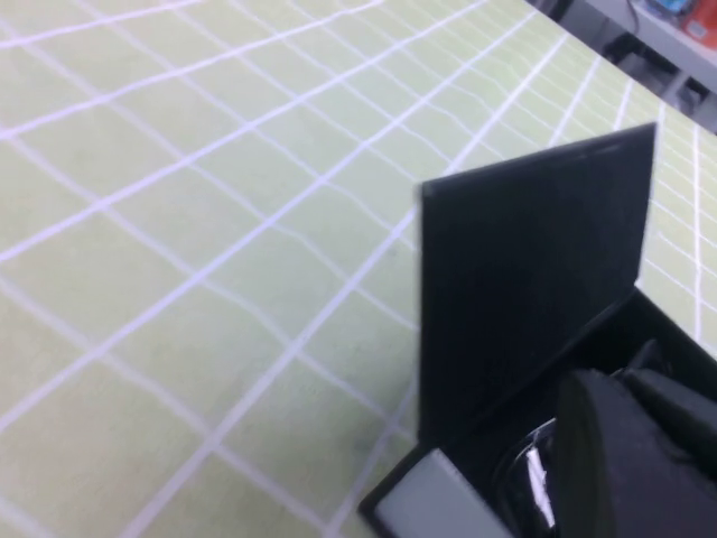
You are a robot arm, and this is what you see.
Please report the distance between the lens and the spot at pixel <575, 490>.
roughly 9.6 centimeters
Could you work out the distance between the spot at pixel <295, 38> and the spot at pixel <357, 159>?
roughly 10.5 centimeters
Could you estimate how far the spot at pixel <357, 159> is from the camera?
roughly 31.8 centimeters
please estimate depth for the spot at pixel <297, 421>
roughly 19.8 centimeters
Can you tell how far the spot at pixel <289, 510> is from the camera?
roughly 17.7 centimeters
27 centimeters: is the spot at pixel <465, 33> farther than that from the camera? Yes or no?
yes
